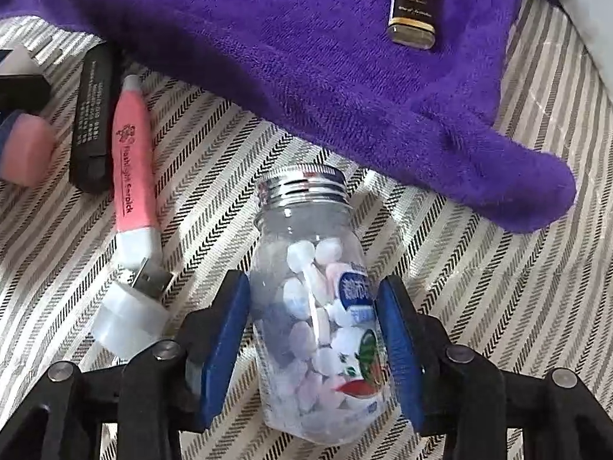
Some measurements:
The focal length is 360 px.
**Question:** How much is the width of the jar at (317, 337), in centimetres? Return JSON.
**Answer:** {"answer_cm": 3.7}

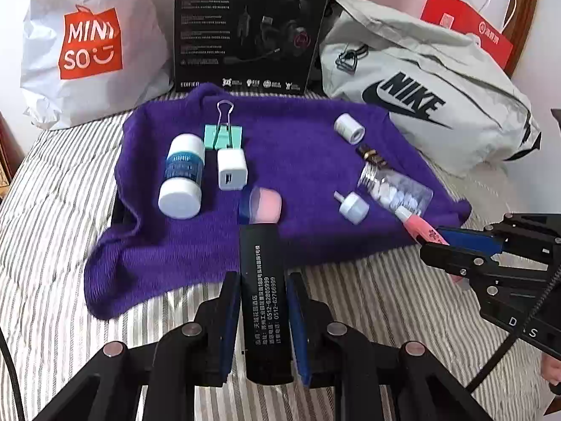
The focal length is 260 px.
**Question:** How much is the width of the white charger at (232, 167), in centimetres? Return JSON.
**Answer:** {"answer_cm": 2.6}

